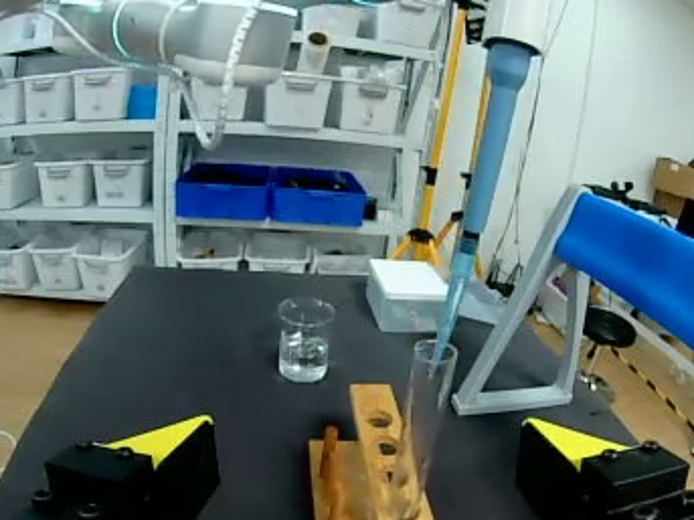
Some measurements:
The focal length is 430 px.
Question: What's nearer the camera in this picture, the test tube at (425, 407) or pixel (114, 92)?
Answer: The test tube at (425, 407).

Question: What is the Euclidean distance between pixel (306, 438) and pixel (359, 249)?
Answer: About 202.1 cm.

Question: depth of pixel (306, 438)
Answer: About 40.0 cm.

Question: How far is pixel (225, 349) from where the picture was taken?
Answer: About 53.0 cm.

